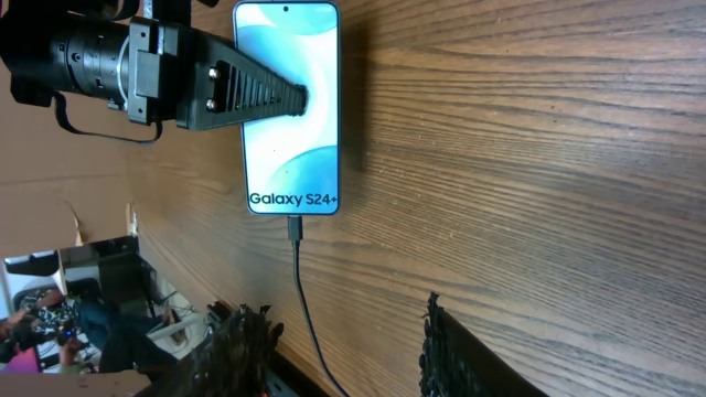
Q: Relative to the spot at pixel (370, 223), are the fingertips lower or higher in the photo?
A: lower
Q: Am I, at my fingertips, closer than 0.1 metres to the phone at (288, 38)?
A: no
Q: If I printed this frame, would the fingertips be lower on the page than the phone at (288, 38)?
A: yes
